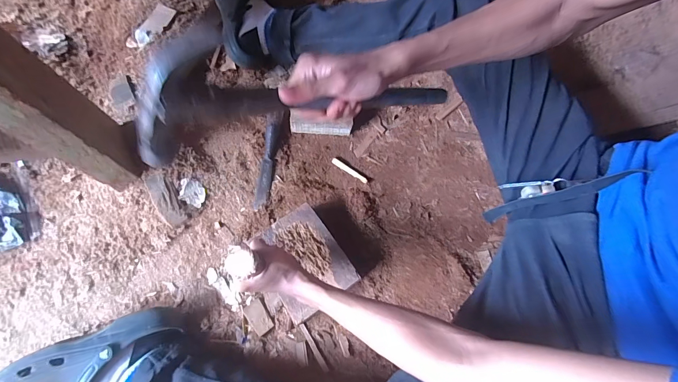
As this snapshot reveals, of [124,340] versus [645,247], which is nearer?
[645,247]

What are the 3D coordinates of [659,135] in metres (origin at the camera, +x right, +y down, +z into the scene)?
(0.715, -0.124, 0.728)

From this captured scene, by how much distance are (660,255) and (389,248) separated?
39.4 cm

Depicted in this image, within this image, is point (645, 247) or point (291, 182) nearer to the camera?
point (645, 247)

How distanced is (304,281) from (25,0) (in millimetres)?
1136

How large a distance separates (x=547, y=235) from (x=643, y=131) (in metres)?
0.52

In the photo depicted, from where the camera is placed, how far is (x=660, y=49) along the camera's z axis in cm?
74.5

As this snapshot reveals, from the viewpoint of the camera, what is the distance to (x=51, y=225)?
681 millimetres

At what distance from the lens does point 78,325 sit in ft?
2.06

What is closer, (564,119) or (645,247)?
(645,247)

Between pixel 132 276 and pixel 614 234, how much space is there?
2.572ft

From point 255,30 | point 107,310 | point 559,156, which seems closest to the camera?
point 559,156

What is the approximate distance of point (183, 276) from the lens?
2.126ft

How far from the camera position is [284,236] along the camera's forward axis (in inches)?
24.40

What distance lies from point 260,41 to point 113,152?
0.37 meters

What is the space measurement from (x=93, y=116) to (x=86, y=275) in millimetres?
314

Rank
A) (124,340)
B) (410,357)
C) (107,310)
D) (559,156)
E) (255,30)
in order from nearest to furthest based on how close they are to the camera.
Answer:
(410,357) < (559,156) < (124,340) < (107,310) < (255,30)

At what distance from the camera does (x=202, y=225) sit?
66.7cm

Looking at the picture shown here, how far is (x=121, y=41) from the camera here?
2.746ft

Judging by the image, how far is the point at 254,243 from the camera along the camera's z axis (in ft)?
1.48

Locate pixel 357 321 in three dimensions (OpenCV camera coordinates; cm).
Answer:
(2.2, 16.0, 40.2)

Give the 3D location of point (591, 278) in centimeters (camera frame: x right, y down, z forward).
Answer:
(30.1, 10.4, 39.0)

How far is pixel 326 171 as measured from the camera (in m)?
0.72
